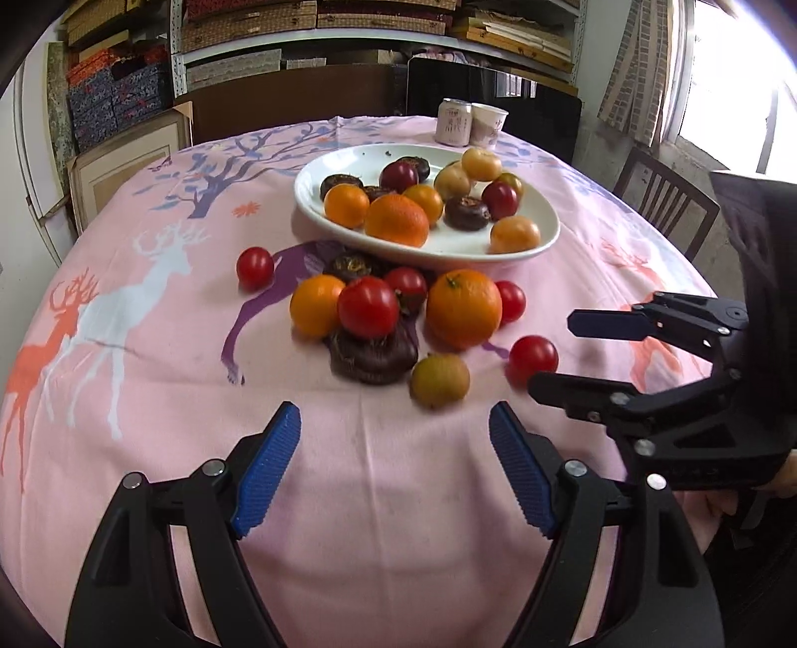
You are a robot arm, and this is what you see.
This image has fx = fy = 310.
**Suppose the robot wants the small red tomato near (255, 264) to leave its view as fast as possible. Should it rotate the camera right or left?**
right

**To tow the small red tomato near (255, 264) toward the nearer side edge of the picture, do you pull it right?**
no

